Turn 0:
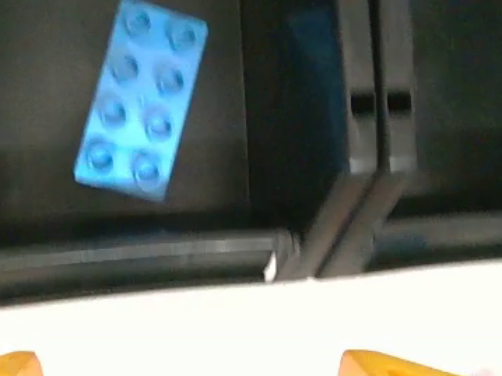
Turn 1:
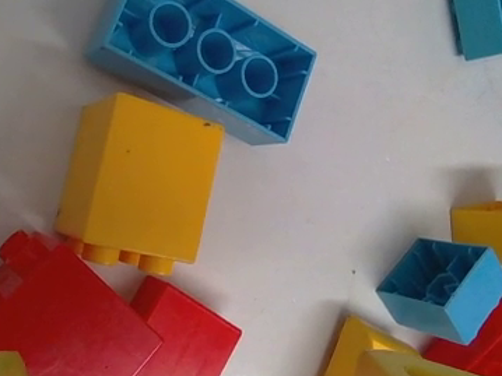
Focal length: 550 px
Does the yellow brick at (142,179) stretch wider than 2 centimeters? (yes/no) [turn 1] yes
